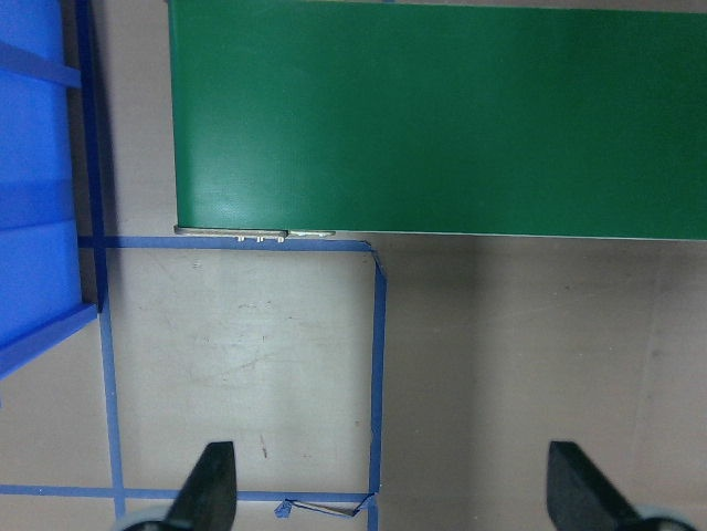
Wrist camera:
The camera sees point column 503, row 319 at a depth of 44.9 cm.
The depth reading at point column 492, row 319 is 44.9 cm.
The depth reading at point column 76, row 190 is 42.7 cm.
